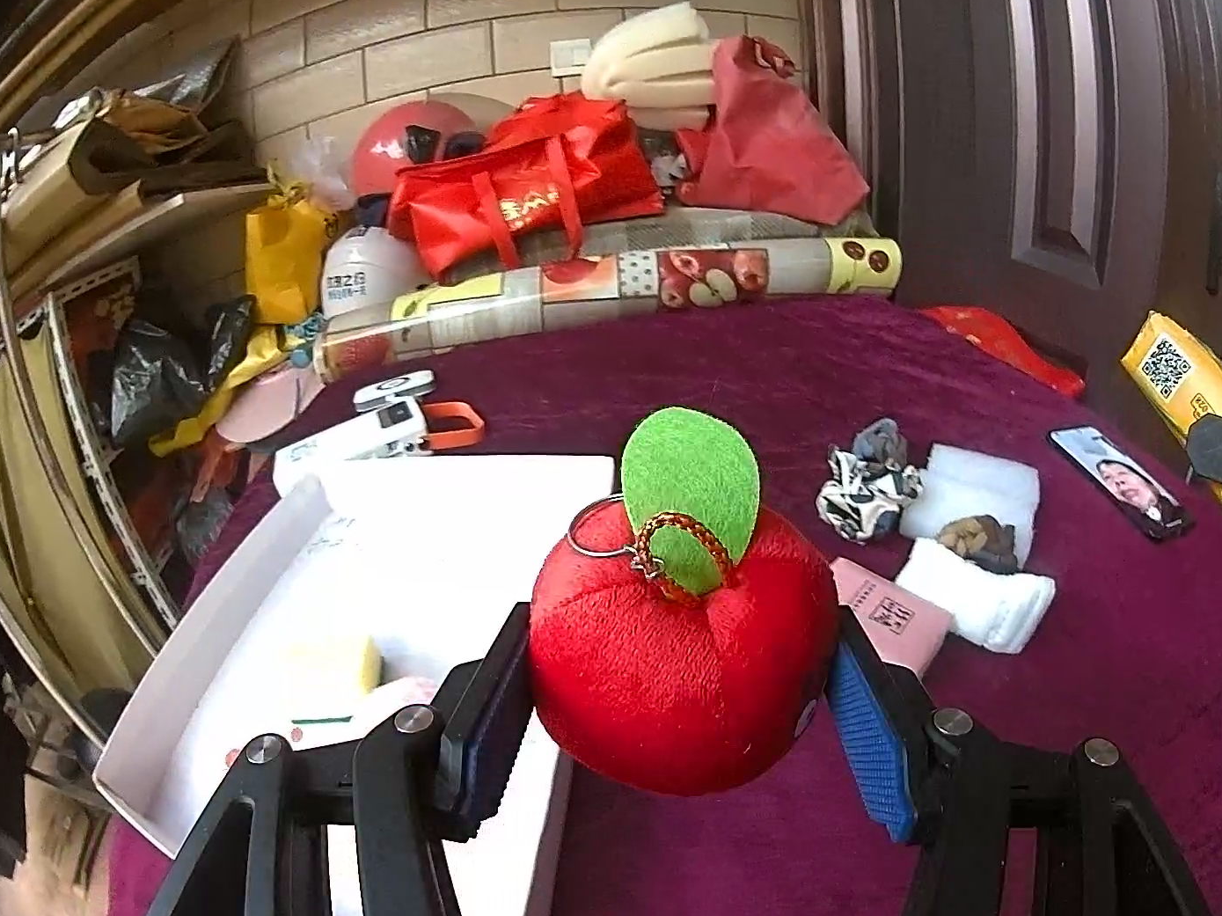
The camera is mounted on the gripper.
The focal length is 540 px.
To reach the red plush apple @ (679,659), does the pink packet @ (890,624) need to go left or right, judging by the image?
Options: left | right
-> left
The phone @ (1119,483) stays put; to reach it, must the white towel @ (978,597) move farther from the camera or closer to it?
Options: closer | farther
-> farther
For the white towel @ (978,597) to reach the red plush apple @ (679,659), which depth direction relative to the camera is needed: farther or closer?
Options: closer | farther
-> closer
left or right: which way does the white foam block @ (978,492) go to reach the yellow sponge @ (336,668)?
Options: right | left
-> left
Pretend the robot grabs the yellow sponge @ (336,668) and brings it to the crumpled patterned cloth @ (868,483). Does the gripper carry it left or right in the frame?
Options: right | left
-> right
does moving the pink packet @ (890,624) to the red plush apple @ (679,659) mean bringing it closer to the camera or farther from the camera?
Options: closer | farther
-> closer
